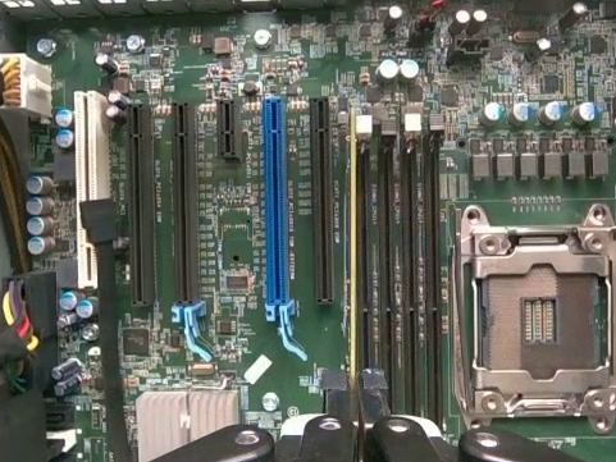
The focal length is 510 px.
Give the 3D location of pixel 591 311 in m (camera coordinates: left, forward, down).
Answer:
(-0.126, 0.221, 0.036)

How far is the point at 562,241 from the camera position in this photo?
0.221 metres

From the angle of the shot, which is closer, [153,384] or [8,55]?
[8,55]

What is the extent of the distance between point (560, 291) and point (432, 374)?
6.8 cm

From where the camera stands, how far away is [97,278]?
216 mm

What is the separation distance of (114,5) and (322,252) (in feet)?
0.466

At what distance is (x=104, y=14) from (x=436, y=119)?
0.514 feet

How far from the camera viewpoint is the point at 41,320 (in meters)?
0.220

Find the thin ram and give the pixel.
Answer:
(352, 268)

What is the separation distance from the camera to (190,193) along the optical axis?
8.84 inches

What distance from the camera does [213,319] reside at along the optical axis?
0.232 meters

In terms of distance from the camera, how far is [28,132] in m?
0.233

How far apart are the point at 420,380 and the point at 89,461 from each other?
15.8cm

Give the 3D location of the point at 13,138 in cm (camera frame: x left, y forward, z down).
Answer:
(13.0, 22.3, -4.1)

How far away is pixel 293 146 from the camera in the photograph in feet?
0.747

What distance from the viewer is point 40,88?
219mm

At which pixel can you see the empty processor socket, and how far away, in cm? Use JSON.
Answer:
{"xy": [538, 318], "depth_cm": 22.2}
